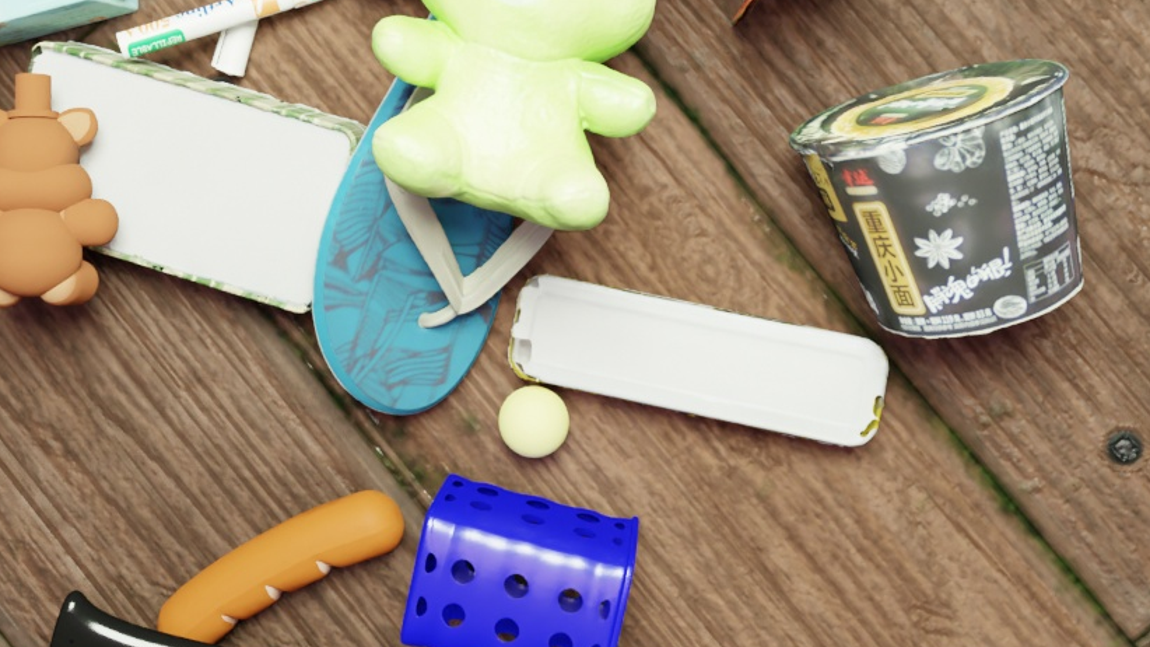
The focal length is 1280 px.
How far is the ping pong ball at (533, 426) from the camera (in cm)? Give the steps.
Endpoints: (536, 384), (536, 459)
Actual size ≈ 4.3 cm
Apparent size = 459 − 384 = 75 px
Depth = focal length × actual size ÷ apparent size = 1280 × 4.3 ÷ 75 = 73.4 cm
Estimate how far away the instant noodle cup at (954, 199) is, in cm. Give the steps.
Endpoints: (791, 146), (1069, 146)
Actual size ≈ 14.3 cm
Apparent size = 1069 − 791 = 278 px
Depth = focal length × actual size ÷ apparent size = 1280 × 14.3 ÷ 278 = 65.8 cm
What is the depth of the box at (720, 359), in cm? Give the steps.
Endpoints: (514, 321), (885, 395)
Actual size ≈ 21.4 cm
Apparent size = √((885 − 514)² + (395 − 321)²) = 378 px
Depth = focal length × actual size ÷ apparent size = 1280 × 21.4 ÷ 378 = 72.5 cm
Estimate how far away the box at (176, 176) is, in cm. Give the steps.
Endpoints: (29, 64), (351, 160)
Actual size ≈ 19.7 cm
Apparent size = √((351 − 29)² + (160 − 64)²) = 336 px
Depth = focal length × actual size ÷ apparent size = 1280 × 19.7 ÷ 336 = 75.0 cm
